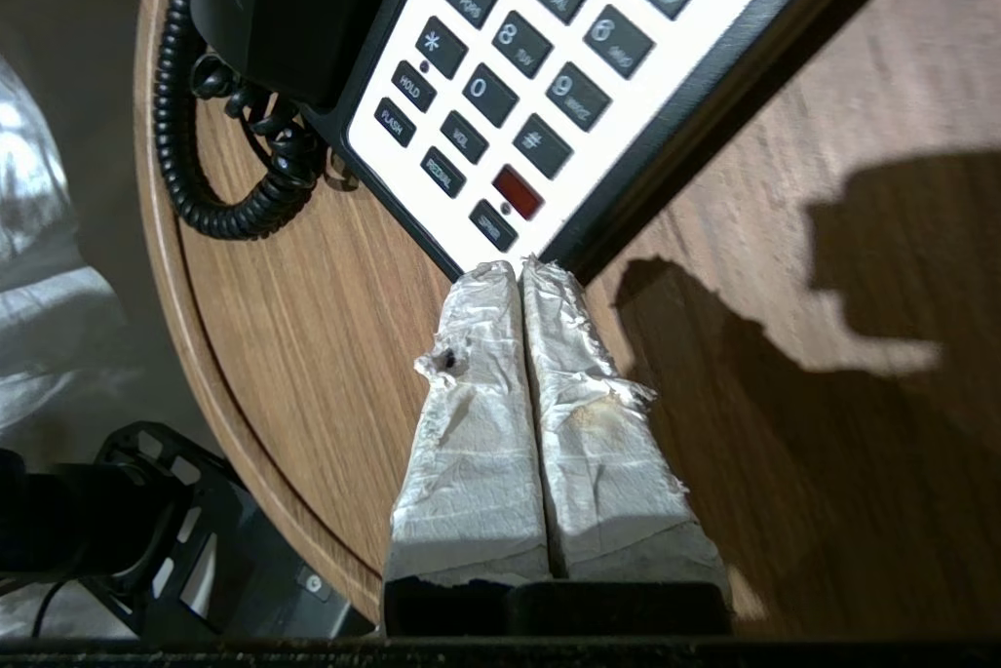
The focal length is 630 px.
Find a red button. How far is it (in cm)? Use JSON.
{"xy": [519, 193], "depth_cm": 16.8}
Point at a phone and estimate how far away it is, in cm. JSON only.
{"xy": [522, 94], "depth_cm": 16.0}
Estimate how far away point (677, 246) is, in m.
0.18
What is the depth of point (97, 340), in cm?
54.4
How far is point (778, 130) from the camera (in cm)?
16.4
